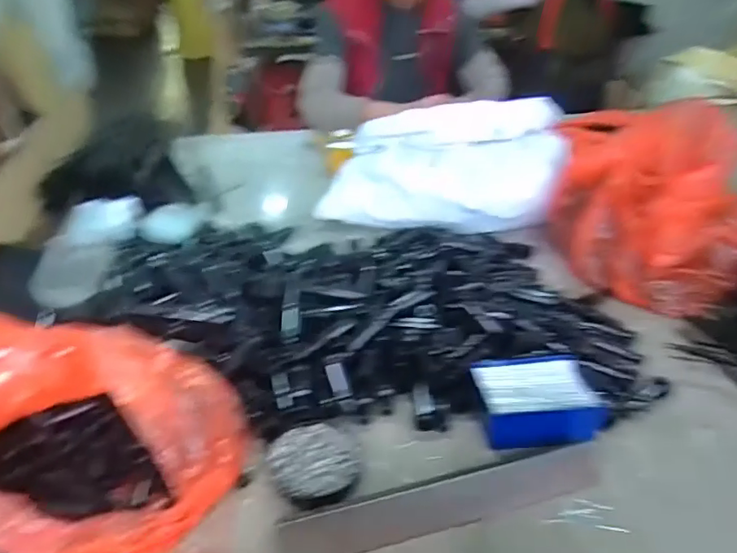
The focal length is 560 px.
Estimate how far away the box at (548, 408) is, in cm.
54.8
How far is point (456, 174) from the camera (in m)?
0.803
